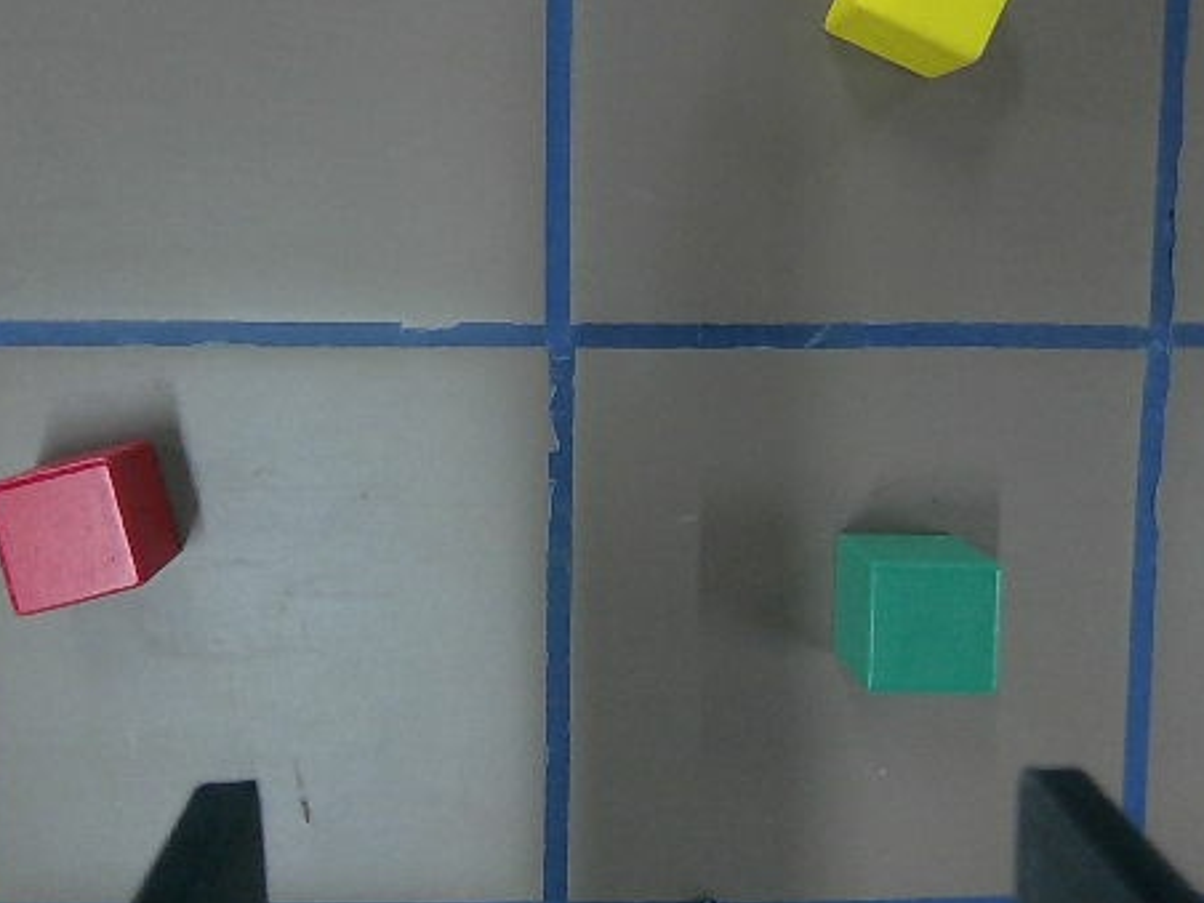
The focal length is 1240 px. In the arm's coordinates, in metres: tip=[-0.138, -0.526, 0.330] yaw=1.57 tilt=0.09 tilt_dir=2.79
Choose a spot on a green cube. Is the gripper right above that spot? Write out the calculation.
Green cube: pixel (914, 595)
Where the gripper would land: (546, 482)
Offset right in the image ≈ 0.132 m
Offset up in the image ≈ -0.039 m
Image right, in the arm's axes = (cos(yaw), sin(yaw)) = (cos(1.57), sin(1.57)) = (0.001, 1.000)
Image up, in the arm's axes = (-sin(yaw), cos(yaw)) = (-1.000, 0.001)
Move = offset right × image right + offset up × image up = 0.132 × (0.001, 1.000) + (-0.039) × (-1.000, 0.001) = (0.039, 0.132) m
New position = tip + move = (-0.138, -0.526) + (0.039, 0.132) = (-0.099, -0.394) m
Length of the move = √(0.039² + 0.132²) = 0.138 m
Lined up (within 0.02 m)? 0.138 ≥ 0.02, so no
